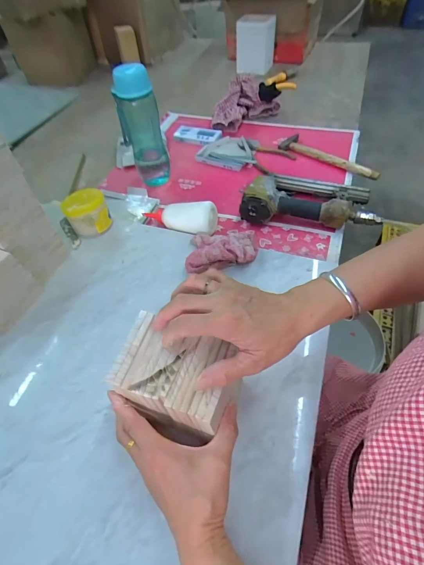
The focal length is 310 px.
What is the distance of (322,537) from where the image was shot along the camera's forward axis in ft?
1.075

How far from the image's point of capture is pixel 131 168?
76.8 centimetres

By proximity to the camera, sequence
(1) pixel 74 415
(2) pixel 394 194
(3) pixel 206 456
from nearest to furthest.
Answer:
(3) pixel 206 456 < (1) pixel 74 415 < (2) pixel 394 194

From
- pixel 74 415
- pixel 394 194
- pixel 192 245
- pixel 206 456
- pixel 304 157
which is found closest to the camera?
pixel 206 456

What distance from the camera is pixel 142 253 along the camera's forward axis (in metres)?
0.572

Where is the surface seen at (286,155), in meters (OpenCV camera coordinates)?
(0.185, -0.315, 0.766)

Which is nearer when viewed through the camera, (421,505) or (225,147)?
(421,505)

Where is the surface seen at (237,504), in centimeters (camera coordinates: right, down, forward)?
(2.7, 23.6, 33.0)

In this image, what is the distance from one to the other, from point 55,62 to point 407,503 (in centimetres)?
151.2

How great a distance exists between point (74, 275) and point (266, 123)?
70.0cm

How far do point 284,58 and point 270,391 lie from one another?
127.2 centimetres

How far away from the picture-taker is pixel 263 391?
404 mm

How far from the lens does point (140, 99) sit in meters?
0.589

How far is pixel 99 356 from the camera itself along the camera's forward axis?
450 mm

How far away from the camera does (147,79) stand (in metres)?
0.585

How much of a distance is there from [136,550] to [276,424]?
7.66 inches

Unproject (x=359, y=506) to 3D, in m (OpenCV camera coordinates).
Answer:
(0.098, 0.150, 0.206)

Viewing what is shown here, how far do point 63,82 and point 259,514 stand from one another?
150.2 cm

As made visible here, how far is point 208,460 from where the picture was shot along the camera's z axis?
29.5 cm

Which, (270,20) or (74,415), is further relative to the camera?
(270,20)

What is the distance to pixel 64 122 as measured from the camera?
3.157ft

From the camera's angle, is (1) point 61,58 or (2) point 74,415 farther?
(1) point 61,58

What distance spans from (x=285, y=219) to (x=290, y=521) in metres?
0.474
